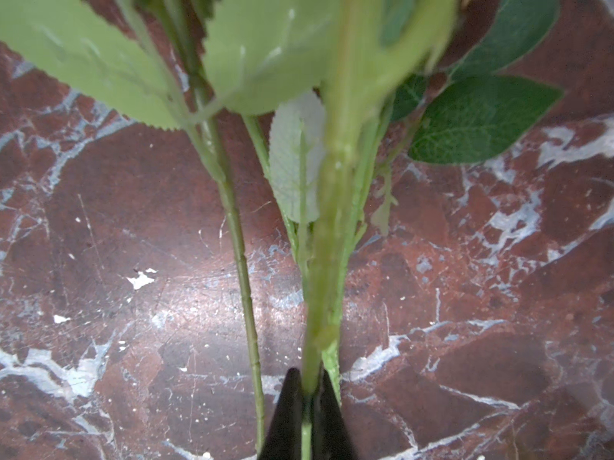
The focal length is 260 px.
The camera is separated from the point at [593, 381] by 16.3 cm.
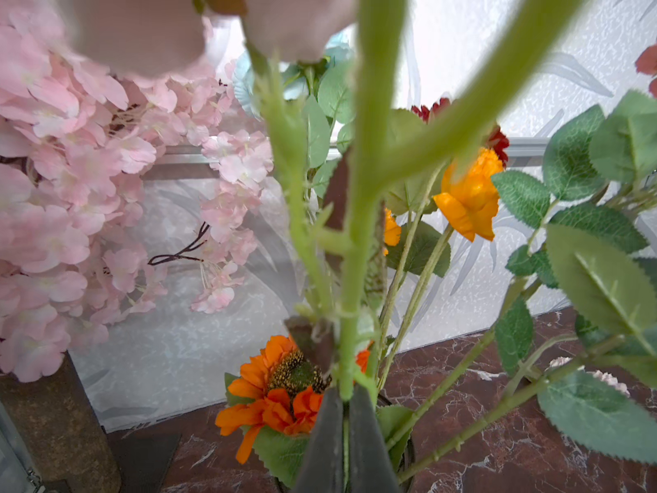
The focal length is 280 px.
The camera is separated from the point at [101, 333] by 26.4 cm.
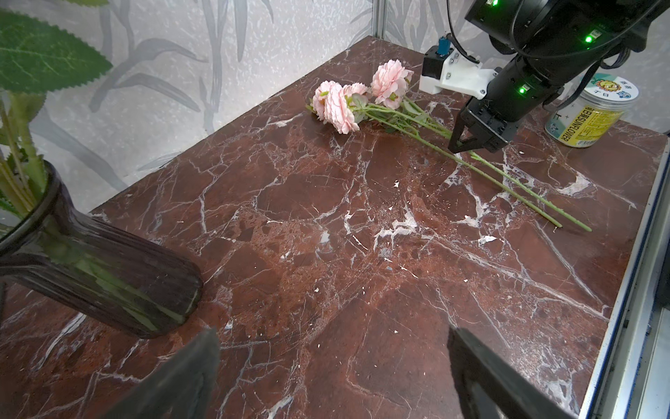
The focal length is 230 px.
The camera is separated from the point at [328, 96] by 45.4 cm.
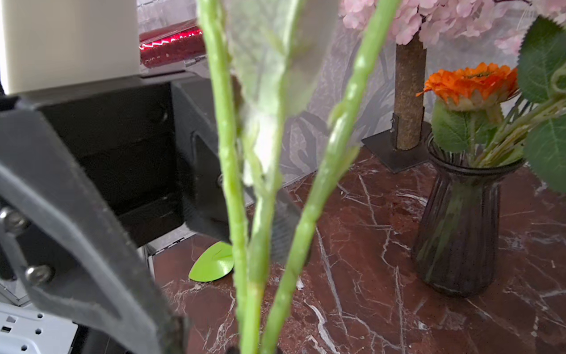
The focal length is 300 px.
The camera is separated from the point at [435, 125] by 35.9 cm.
